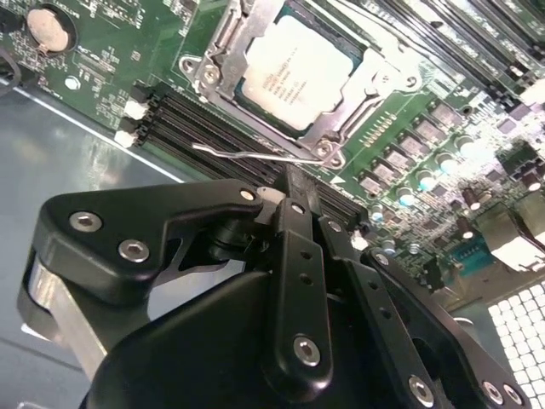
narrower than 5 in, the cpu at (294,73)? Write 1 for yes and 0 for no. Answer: 1
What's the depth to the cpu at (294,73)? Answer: 15.8 cm.
